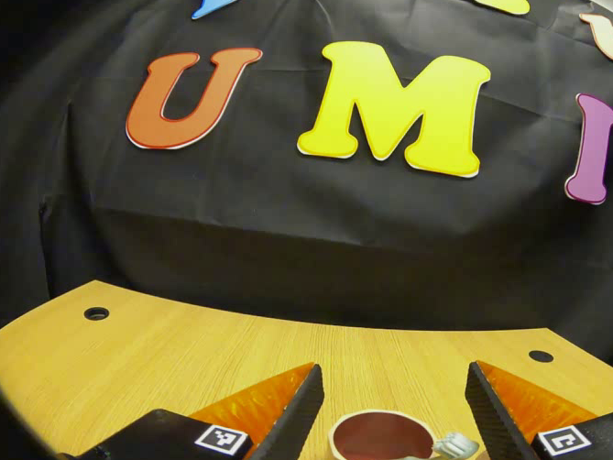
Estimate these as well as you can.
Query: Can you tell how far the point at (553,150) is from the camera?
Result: about 431 mm
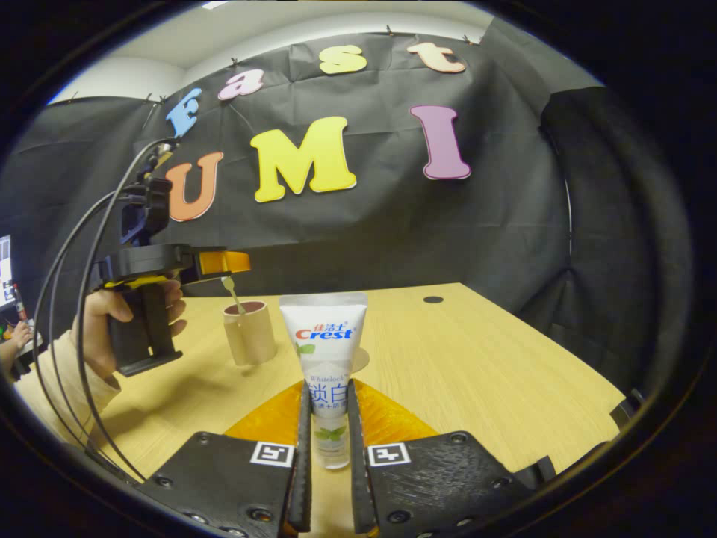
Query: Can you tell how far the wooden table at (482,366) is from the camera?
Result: about 265 mm
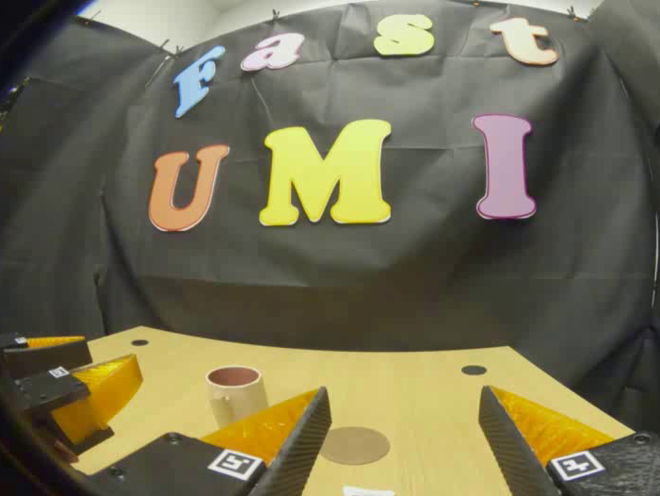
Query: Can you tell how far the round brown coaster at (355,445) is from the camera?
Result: about 301 mm
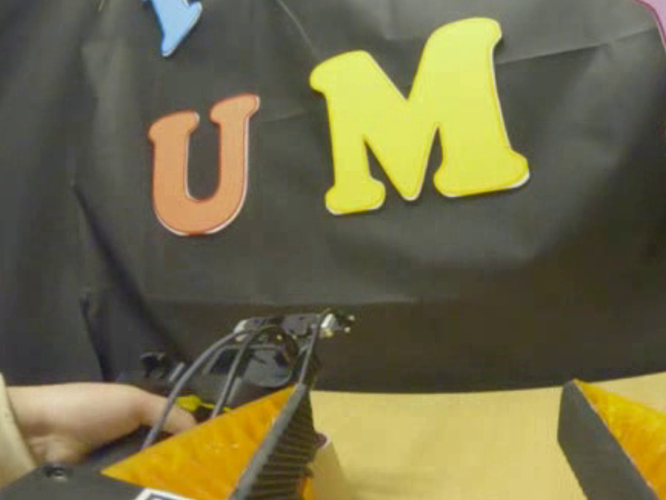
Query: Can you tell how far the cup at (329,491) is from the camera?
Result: about 390 mm
